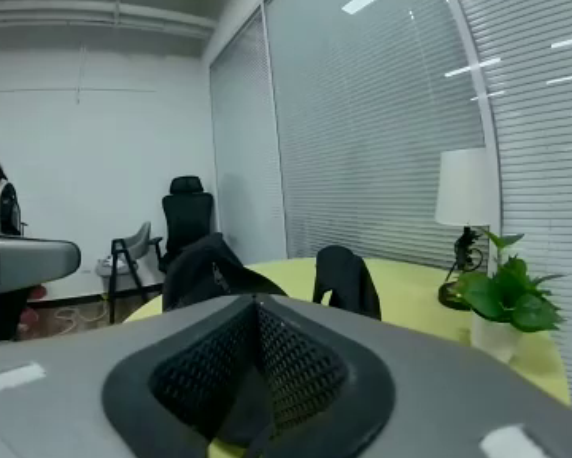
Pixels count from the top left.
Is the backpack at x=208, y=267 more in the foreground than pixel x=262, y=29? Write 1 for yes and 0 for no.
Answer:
1
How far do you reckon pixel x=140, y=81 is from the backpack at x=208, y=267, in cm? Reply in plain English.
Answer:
In the real scene, pixel x=140, y=81 and the backpack at x=208, y=267 are separated by 259.7 cm, point to point.
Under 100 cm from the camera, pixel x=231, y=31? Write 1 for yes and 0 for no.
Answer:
0
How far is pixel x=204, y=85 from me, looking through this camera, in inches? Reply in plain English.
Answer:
The distance between the lens and pixel x=204, y=85 is 88.6 in.
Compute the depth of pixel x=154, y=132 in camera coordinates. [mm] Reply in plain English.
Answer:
Pixel x=154, y=132 sits 2085 mm from the camera.
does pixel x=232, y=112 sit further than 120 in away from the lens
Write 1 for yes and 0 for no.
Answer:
0
